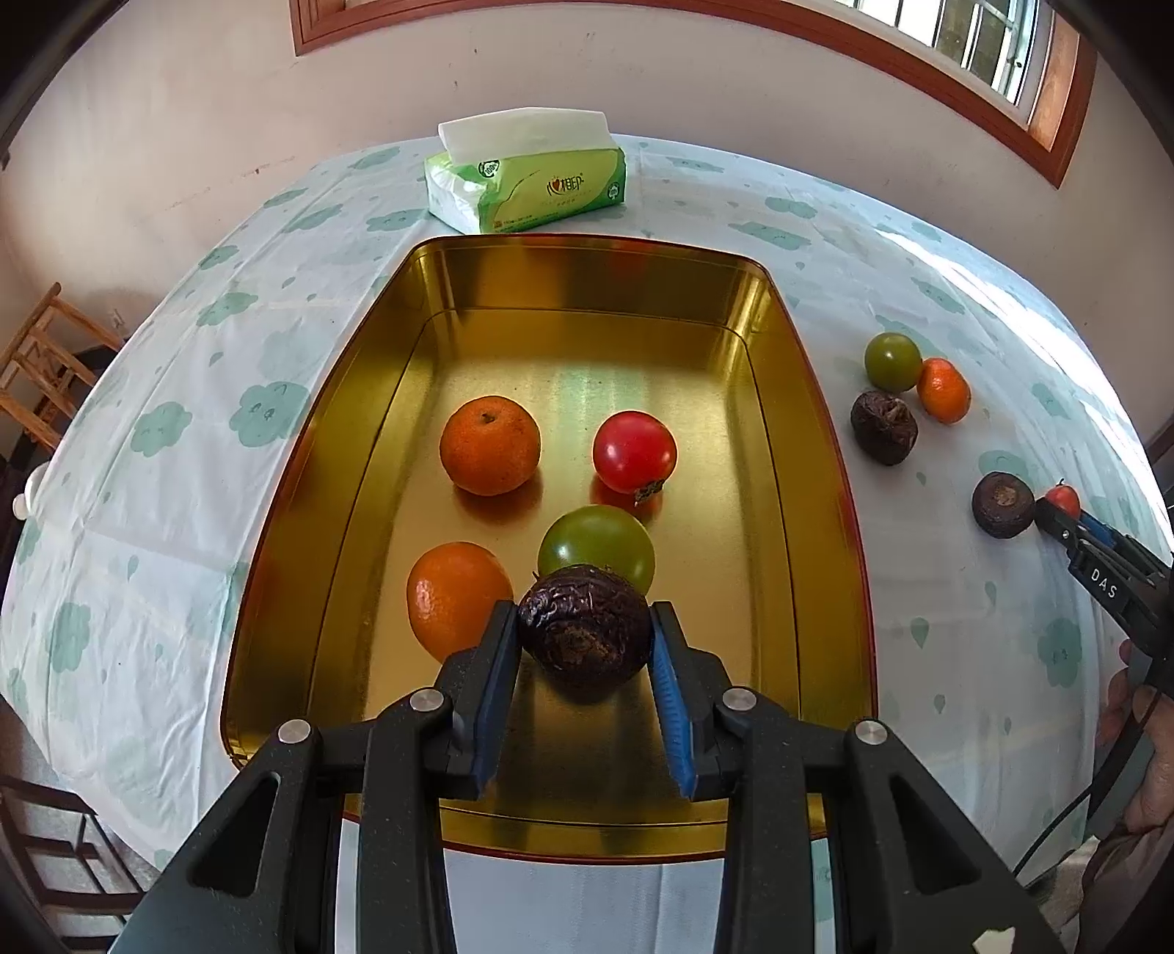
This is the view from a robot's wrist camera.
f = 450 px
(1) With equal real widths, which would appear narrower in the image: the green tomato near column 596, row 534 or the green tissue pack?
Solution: the green tissue pack
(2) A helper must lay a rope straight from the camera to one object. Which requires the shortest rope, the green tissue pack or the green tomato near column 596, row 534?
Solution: the green tomato
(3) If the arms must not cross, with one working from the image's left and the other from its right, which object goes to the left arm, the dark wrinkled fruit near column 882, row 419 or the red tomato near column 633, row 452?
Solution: the red tomato
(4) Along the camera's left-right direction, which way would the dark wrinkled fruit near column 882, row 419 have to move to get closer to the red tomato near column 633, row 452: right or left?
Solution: left
